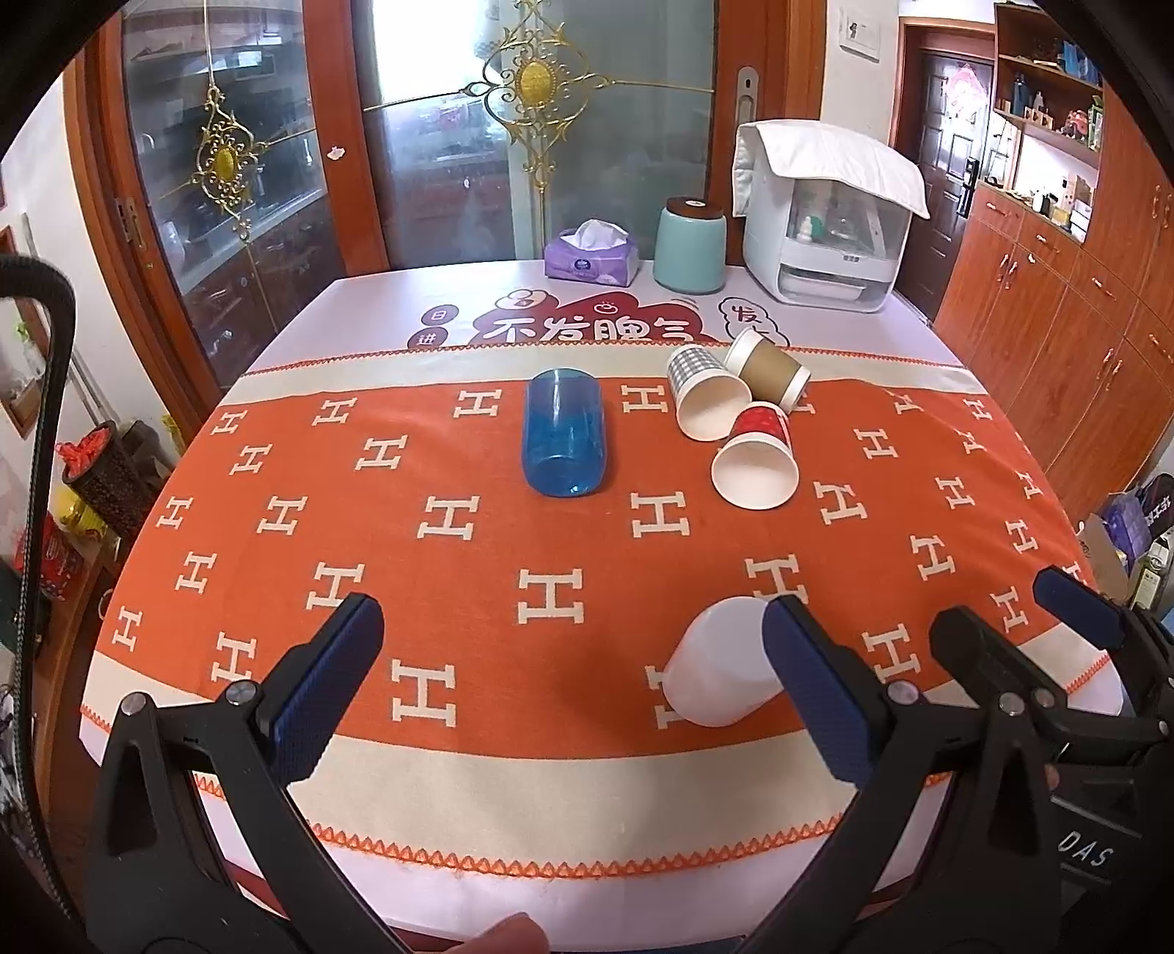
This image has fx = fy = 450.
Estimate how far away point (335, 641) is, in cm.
8.5
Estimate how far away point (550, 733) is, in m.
0.254
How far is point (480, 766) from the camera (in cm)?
23.6
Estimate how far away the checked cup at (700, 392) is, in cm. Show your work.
Real size: about 6.8 cm
Edge pixels: (676, 419), (725, 366)
Size in pixels = sqrt((725 - 676)^2 + (419 - 366)^2) = 72 px
Depth = focal length * real size / size in pixels = 450 * 6.8 / 72 = 42.5 cm
